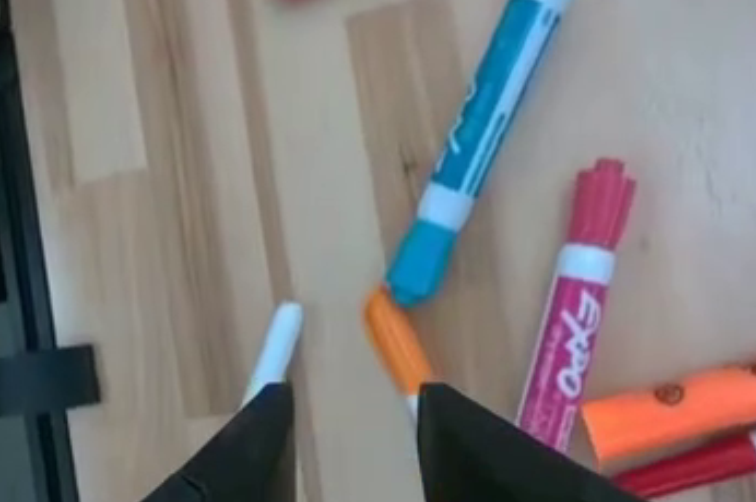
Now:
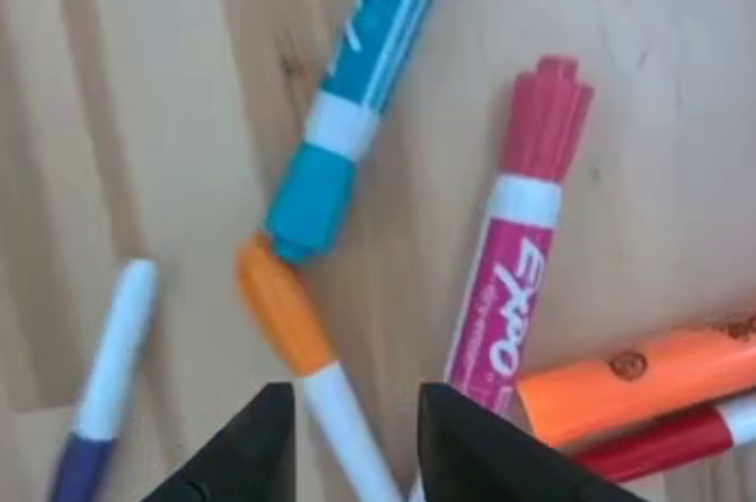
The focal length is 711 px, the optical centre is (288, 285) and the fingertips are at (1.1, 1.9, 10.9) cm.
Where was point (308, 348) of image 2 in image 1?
[414, 372]
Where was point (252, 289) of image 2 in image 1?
[374, 325]
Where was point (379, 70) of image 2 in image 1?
[473, 167]
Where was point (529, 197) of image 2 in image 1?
[588, 260]
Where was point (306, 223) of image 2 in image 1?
[416, 277]
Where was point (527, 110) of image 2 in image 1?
[586, 196]
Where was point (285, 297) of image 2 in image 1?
[398, 332]
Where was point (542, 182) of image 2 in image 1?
[599, 249]
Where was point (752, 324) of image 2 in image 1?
out of view
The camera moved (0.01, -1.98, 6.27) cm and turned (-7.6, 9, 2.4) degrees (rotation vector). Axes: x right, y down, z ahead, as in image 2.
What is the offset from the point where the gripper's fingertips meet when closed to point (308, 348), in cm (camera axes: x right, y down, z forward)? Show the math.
In image 1: (414, 372)
Lens distortion: small
With the camera's turn undone = (414, 372) rotated by (7.6, -9, -2.4) degrees = (302, 274)
Disparity in y = 274 - 348 = -74 px
Pixels from centre = 274 - 285 = -11 px
Depth = (focal length · move down - pixels from centre · move ahead) / disparity = (711 · (-1.98) - (-11) · 6.27) / (-74) = (-1407.78 - (-68.97)) / (-74) = -1338.81 / (-74) = 18.1 cm
Right of the camera = (x - centre x) · depth / focal length = (308 - 288) · 18.1 / 711 = 0.5 cm
Down from the camera = (y - centre y) · depth / focal length = (348 - 285) · 18.1 / 711 = 1.6 cm
Offset = (right, down, depth) - fingertips = (0.5, 1.6, 18.1) - (1.1, 1.9, 10.9) = (-0.6, -0.3, 7.2) cm
Is that point where the fingertips would close? no
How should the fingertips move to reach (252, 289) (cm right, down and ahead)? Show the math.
In image 1: (374, 325)
Lens distortion: small
With the camera's turn undone = (374, 325) rotated by (7.6, -9, -2.4) degrees = (261, 229)
Disparity in y = 229 - 289 = -60 px
Pixels from centre = 229 - 285 = -56 px
Depth = (focal length · move down - pixels from centre · move ahead) / disparity = (711 · (-1.98) - (-56) · 6.27) / (-60) = (-1407.78 - (-351.12)) / (-60) = -1056.66 / (-60) = 17.6 cm
Right of the camera = (x - centre x) · depth / focal length = (252 - 288) · 17.6 / 711 = -0.9 cm
Down from the camera = (y - centre y) · depth / focal length = (289 - 285) · 17.6 / 711 = 0.1 cm
Offset = (right, down, depth) - fingertips = (-0.9, 0.1, 17.6) - (1.1, 1.9, 10.9) = (-2.0, -1.8, 6.7) cm
Is that point where the fingertips would close? no
